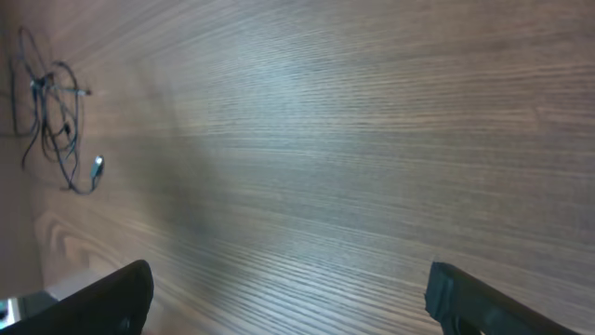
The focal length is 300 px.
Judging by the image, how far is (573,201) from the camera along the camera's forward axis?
0.17 metres

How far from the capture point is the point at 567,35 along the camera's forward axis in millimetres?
167

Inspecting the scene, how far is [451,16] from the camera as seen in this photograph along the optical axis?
0.646ft

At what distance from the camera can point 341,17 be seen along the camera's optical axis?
0.24 meters

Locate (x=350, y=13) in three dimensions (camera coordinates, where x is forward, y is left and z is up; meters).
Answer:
(0.234, -0.044, 0.119)

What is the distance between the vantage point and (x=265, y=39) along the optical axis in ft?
0.93

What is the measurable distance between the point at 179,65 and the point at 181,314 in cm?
34.2

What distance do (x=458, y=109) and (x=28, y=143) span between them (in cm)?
91.3

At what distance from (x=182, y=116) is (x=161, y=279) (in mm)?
253

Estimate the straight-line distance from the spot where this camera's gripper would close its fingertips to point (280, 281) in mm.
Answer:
235

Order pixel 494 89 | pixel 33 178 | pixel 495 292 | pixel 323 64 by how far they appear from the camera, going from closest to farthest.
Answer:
pixel 495 292
pixel 494 89
pixel 323 64
pixel 33 178

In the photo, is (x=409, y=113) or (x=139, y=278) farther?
(x=409, y=113)

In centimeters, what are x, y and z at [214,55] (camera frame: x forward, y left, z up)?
(32.5, 8.7, 12.0)

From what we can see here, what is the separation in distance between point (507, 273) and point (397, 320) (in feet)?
0.30

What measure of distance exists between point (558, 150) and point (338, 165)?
0.14 metres

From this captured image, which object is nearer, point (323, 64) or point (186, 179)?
point (323, 64)

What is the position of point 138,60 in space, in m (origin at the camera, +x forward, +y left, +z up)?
(0.408, 0.212, 0.145)

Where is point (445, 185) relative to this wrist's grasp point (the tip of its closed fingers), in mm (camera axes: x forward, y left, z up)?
(118, -107, 21)

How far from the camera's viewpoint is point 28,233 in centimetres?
78.2

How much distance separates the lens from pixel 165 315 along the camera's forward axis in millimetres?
460

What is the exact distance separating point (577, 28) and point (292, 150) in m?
0.21

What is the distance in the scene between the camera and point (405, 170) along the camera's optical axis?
0.743ft

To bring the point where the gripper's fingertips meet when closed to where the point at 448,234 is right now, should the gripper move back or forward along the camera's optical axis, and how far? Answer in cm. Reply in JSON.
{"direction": "forward", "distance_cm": 12.1}

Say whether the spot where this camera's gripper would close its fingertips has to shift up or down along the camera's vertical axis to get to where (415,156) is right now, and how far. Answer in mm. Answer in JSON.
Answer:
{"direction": "up", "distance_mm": 42}

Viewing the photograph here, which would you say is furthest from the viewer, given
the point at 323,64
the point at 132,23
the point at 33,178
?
the point at 33,178

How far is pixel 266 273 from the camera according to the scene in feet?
1.06

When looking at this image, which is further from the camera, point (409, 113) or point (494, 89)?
point (409, 113)
